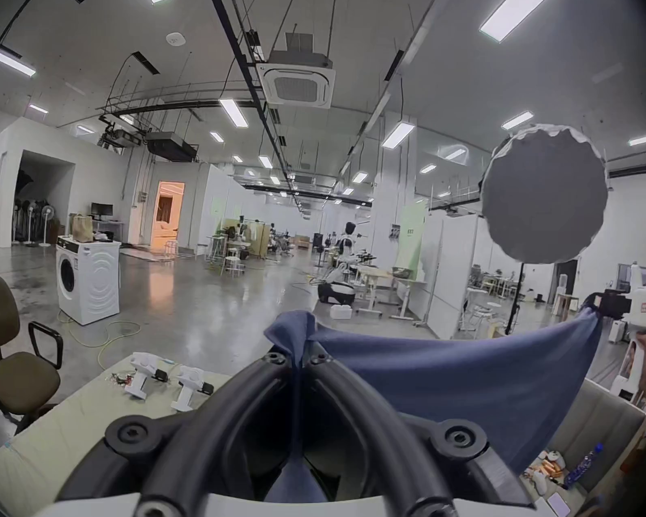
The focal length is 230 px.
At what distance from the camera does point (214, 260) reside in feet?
19.492

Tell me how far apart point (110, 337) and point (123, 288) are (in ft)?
5.409

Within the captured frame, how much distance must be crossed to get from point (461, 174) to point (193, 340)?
845.7 cm

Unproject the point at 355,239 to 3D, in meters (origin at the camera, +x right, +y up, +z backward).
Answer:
(0.617, 0.368, -4.382)

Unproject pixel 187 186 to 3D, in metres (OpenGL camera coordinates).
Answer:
(-4.164, 2.199, -6.029)

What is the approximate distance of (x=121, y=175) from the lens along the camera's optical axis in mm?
4932

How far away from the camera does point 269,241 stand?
23.164 ft

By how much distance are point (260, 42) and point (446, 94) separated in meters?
4.292

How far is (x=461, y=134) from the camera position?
5.520 m

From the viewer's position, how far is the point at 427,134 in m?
5.989

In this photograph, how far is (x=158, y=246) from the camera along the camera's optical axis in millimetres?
6171

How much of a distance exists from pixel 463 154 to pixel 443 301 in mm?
5766

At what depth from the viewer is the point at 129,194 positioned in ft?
16.686

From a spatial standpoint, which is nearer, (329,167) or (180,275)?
(180,275)

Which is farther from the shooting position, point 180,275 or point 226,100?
point 180,275

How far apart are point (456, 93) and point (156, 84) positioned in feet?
25.058

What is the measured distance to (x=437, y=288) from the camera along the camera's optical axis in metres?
3.354

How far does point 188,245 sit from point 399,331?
6159mm

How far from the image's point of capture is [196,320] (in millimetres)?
2454

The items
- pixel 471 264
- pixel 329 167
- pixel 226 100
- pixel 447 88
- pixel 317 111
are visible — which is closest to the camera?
pixel 471 264

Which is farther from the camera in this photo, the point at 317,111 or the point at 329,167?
the point at 329,167

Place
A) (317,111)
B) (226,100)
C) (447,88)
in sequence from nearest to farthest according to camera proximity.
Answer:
1. (226,100)
2. (447,88)
3. (317,111)

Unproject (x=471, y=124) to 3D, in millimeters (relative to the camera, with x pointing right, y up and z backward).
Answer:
(4212, 3543, -4798)
